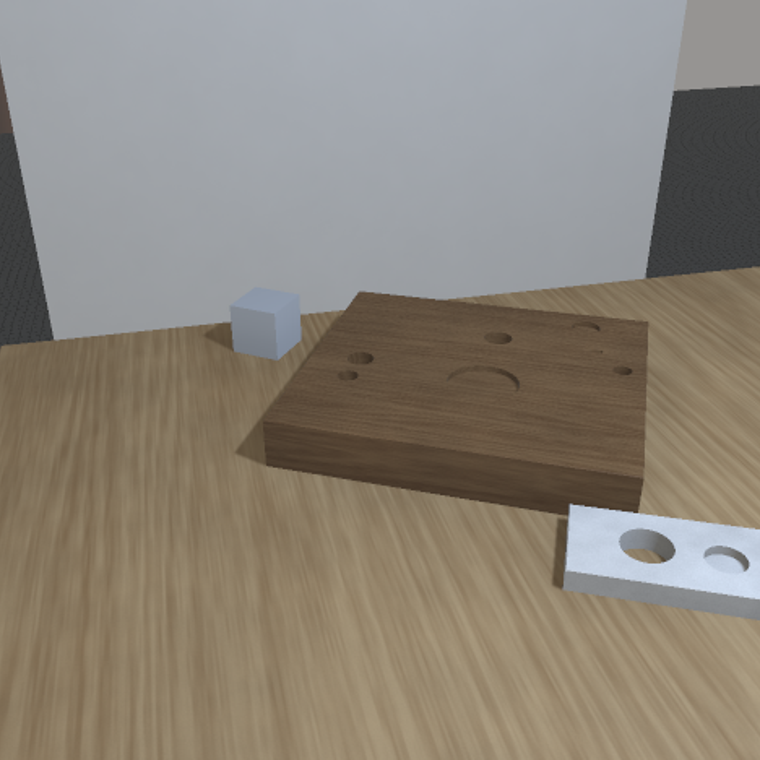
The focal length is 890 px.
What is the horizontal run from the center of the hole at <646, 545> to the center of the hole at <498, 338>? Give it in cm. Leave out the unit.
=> 20
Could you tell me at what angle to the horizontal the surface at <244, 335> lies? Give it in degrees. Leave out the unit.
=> 90
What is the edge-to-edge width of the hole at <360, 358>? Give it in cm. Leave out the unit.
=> 2
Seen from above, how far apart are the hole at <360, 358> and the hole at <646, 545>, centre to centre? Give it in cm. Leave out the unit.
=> 22
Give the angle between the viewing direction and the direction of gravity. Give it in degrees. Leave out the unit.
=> 61
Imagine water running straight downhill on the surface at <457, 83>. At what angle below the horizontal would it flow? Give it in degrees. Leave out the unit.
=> 90
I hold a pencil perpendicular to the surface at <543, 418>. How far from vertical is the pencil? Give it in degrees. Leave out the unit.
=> 0
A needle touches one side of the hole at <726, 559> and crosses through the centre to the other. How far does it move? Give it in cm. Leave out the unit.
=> 2
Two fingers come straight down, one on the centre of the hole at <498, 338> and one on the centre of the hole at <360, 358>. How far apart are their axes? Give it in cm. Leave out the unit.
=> 10
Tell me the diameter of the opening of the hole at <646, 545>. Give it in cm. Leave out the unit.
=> 3
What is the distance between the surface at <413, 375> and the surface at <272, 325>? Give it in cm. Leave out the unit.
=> 13
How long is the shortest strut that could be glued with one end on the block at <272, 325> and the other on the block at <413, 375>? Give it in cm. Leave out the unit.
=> 4
